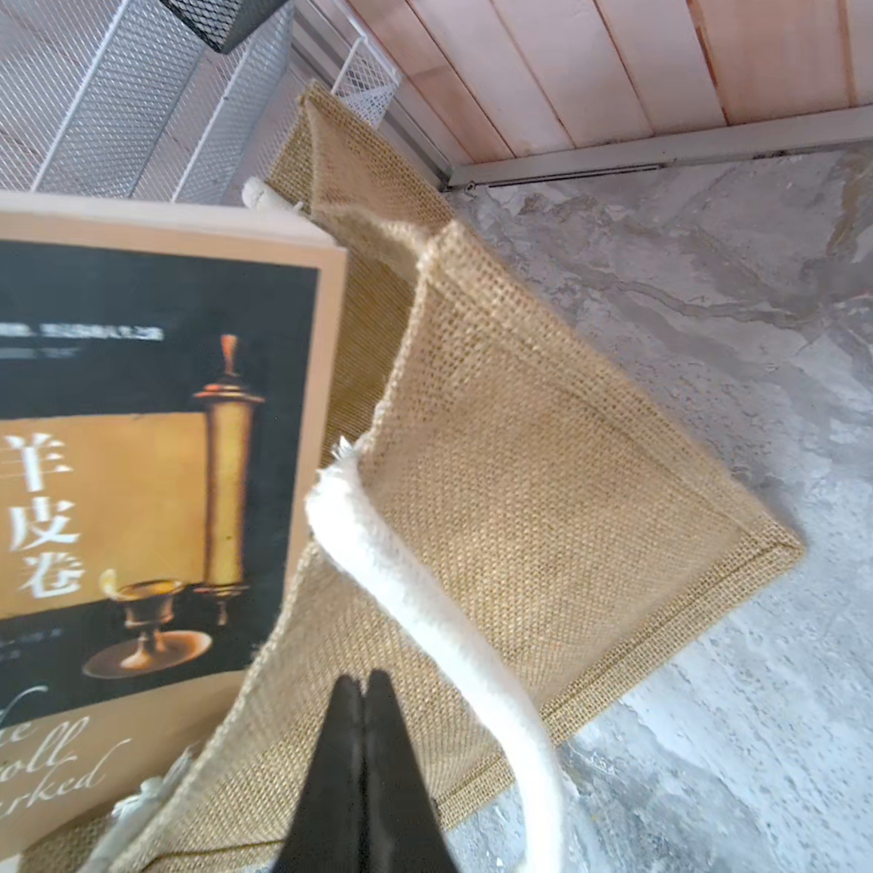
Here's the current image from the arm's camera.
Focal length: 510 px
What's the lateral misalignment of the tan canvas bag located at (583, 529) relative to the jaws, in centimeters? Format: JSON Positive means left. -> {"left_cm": -7.0}
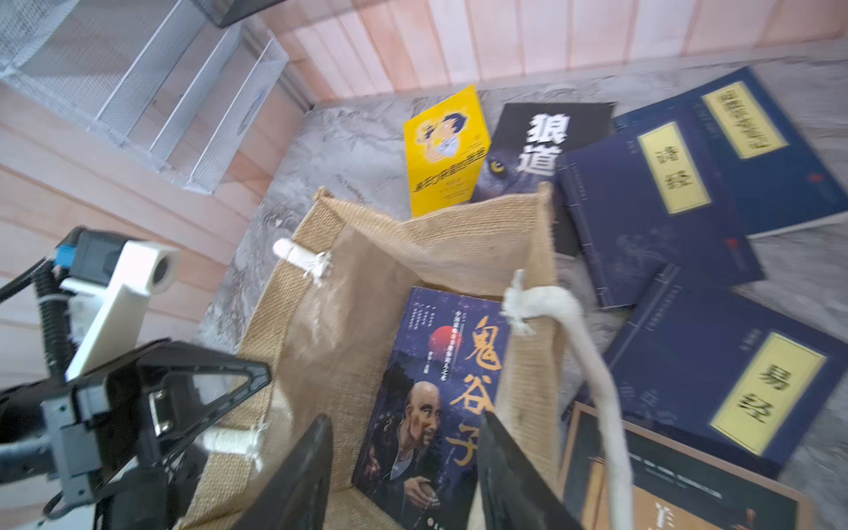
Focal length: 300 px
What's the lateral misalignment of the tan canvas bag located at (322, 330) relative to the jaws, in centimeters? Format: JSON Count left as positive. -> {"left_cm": 7.7}
